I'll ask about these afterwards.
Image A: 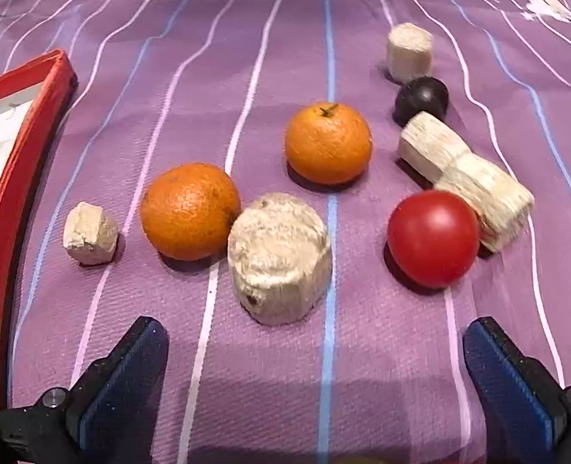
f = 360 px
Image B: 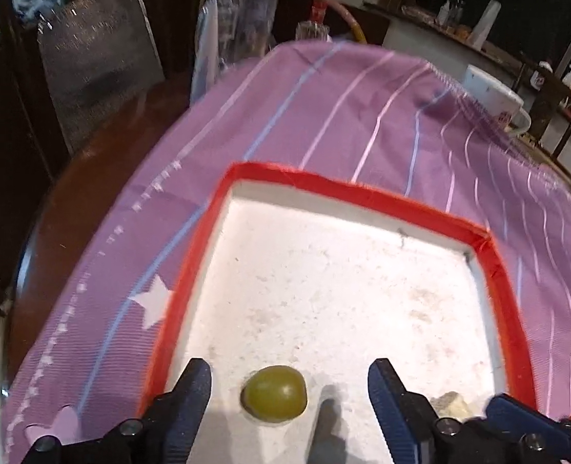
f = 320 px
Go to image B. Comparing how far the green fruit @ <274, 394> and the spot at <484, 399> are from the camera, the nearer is the green fruit @ <274, 394>.
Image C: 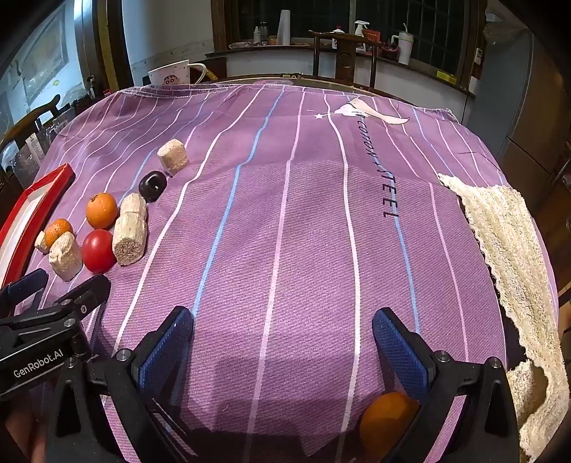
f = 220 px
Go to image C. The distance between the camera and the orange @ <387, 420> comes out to 6.0cm.
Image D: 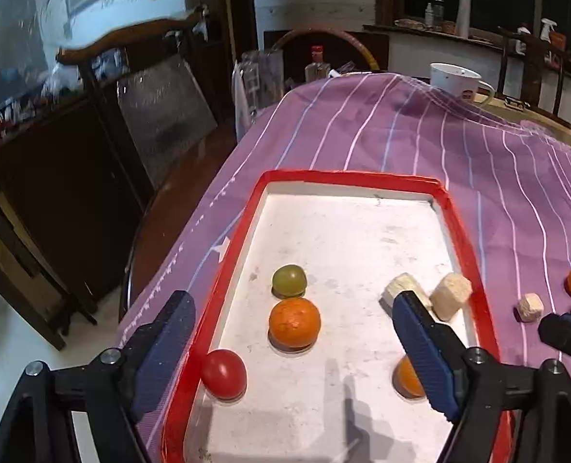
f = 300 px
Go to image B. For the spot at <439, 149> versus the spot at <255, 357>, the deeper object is the spot at <439, 149>.
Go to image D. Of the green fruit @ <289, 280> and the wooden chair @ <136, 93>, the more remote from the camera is the wooden chair.
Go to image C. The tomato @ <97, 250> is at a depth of 11.1cm.
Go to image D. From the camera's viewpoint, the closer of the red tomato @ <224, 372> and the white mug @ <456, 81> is the red tomato.
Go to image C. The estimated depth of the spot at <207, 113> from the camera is 27.7cm.
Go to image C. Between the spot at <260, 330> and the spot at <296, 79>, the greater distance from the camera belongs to the spot at <296, 79>.
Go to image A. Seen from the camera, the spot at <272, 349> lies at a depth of 11.1cm.
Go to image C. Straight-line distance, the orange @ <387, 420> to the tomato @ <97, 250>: 19.0cm.
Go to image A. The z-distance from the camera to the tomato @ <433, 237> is 10.3cm.
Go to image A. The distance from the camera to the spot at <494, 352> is 8.3cm.
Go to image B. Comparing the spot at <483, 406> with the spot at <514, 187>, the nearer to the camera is the spot at <483, 406>.
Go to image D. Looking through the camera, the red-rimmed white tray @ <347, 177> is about 31.3cm away.
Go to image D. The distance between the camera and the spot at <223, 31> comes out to 124.3cm.
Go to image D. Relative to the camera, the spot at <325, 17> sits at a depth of 137.5cm.
